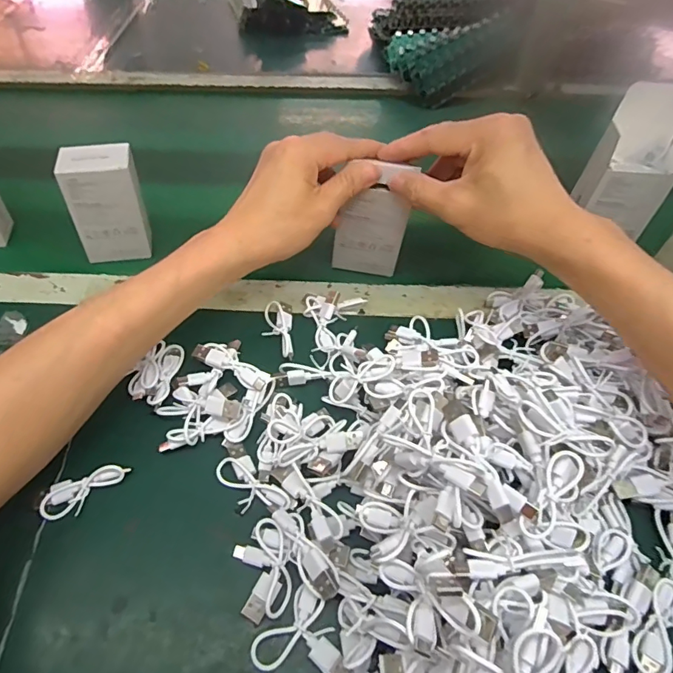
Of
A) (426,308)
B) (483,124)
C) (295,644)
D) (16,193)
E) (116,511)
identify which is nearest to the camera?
(295,644)

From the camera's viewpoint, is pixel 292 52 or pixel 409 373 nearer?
pixel 409 373

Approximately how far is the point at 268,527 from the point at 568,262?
10.27 inches

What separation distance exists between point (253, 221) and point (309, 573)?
0.768 feet

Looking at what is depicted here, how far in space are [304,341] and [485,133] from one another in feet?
0.665

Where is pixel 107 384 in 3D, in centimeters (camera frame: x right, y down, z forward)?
(-15.0, 3.1, 29.7)

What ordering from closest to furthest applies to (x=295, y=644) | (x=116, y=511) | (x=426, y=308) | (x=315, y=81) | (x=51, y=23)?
(x=295, y=644)
(x=116, y=511)
(x=426, y=308)
(x=315, y=81)
(x=51, y=23)

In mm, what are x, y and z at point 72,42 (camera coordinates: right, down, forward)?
(-518, -577, 876)

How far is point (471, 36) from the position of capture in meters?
0.731

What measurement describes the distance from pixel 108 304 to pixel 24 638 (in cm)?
20.1

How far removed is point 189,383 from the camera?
355 mm

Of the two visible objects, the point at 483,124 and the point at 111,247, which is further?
the point at 111,247

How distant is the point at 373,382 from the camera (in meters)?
0.351

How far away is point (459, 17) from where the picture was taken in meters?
0.789

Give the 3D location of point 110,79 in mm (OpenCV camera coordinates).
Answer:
(-348, -395, 693)

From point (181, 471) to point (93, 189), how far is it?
260 millimetres

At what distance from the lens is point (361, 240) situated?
1.491 ft

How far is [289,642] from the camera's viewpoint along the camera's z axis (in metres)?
0.274

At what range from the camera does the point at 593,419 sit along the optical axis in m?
0.335

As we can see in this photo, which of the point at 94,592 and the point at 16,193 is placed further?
the point at 16,193

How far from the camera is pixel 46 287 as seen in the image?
42.2cm

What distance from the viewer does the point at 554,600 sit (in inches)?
10.76

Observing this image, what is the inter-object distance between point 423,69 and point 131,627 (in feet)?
2.432
